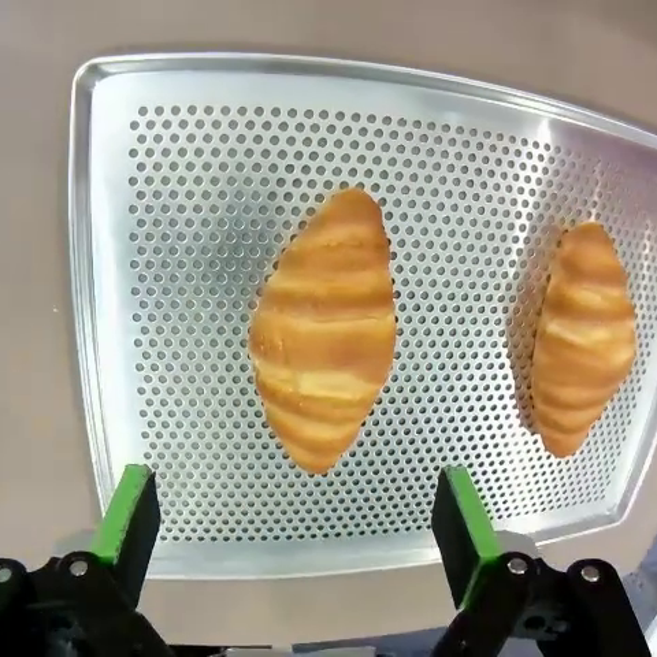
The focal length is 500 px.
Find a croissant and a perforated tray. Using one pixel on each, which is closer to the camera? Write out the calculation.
Croissant: at (325, 330), depth ≈ 21.6 cm
Perforated tray: at (104, 274), depth ≈ 24.1 cm
Comparison: 21.6 < 24.1
Answer: croissant
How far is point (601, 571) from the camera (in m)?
0.080
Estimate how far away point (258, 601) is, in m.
0.327
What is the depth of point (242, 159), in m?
0.231
